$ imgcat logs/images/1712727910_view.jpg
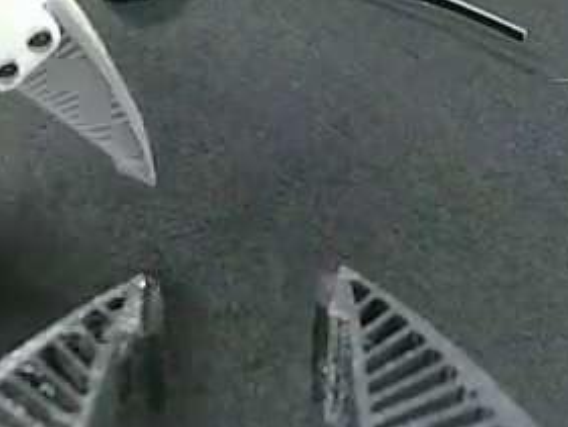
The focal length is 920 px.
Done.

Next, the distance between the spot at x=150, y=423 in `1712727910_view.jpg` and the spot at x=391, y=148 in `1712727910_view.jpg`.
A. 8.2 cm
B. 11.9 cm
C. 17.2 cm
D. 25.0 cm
B. 11.9 cm
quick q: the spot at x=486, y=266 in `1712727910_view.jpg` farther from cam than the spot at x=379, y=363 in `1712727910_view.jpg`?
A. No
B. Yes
B. Yes
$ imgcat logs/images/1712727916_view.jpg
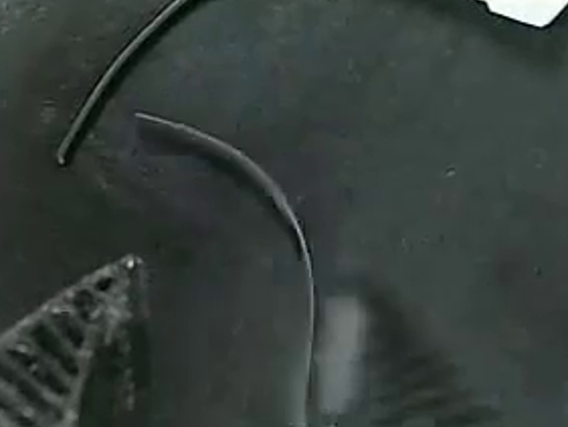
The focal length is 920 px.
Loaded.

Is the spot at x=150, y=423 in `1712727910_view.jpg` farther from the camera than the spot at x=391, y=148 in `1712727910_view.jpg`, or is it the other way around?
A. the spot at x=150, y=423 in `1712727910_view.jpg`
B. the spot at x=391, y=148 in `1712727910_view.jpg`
B. the spot at x=391, y=148 in `1712727910_view.jpg`
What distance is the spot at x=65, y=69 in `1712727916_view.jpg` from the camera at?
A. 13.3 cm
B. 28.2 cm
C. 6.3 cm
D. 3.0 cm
B. 28.2 cm
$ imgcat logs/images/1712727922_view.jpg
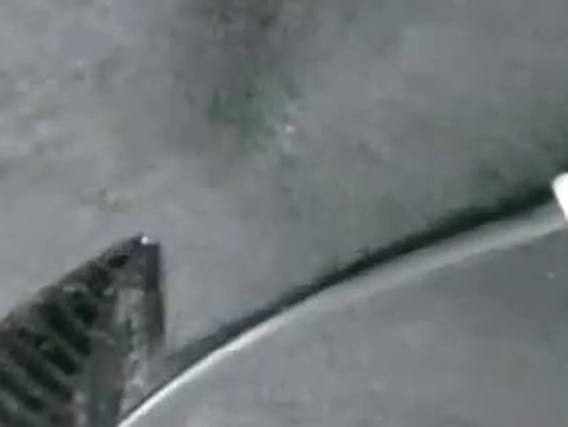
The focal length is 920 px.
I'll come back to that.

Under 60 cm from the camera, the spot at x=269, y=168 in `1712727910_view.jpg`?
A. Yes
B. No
A. Yes
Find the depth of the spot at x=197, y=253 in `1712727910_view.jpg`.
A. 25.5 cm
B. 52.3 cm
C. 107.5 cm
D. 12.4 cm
A. 25.5 cm
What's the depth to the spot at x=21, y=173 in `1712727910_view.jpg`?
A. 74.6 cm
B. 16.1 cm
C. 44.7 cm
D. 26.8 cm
D. 26.8 cm
